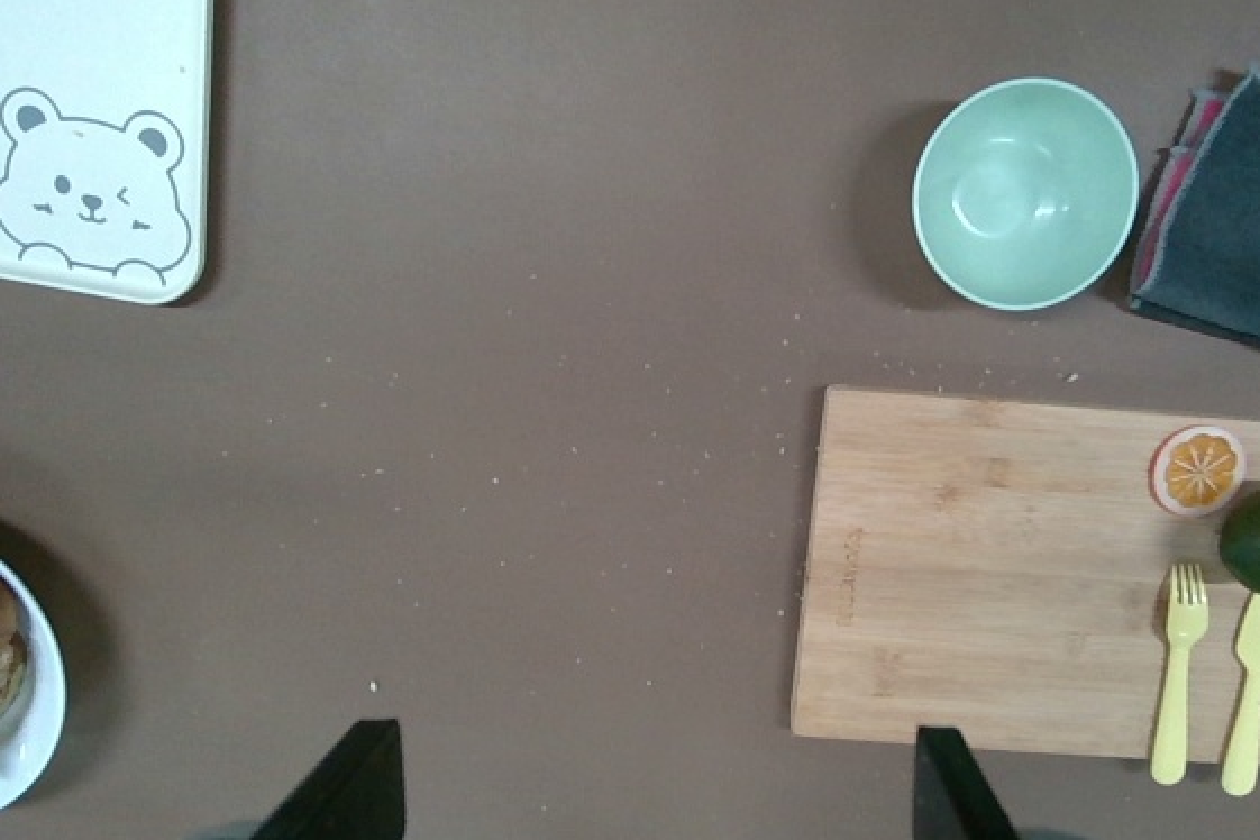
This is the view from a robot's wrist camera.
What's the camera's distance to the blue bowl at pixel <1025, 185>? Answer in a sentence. From the viewpoint of this photo, the blue bowl at pixel <1025, 185> is 493mm away.
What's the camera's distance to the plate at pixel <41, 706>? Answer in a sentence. From the viewpoint of this photo, the plate at pixel <41, 706> is 565mm away.
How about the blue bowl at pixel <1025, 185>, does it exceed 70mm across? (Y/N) Y.
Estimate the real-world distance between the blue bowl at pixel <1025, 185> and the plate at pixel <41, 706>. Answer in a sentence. In the real scene, the blue bowl at pixel <1025, 185> and the plate at pixel <41, 706> are separated by 701mm, point to point.
